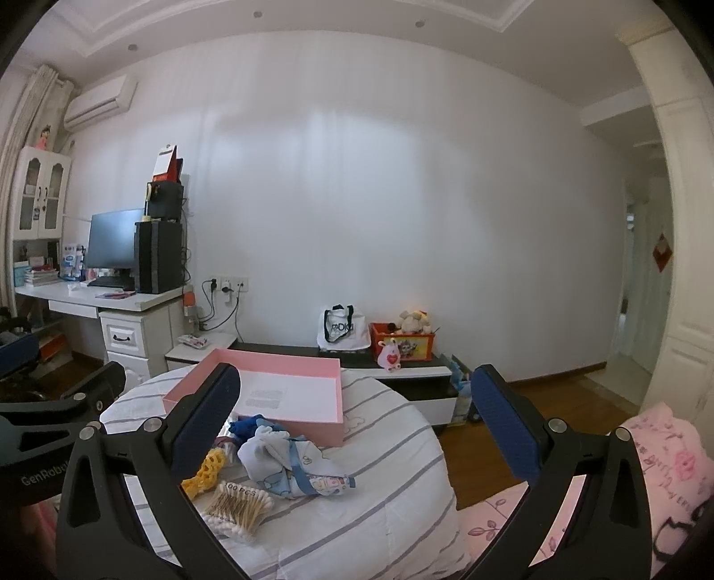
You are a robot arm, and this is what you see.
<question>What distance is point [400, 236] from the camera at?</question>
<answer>Looks like 1.64 meters.</answer>
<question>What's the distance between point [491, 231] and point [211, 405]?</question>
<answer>I'd say 1.93 meters.</answer>
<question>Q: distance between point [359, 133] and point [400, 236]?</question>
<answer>Best guess: 0.70 meters.</answer>
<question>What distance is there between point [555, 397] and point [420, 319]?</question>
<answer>I'd say 1.52 meters.</answer>
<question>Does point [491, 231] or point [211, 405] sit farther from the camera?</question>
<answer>The more distant is point [491, 231].</answer>
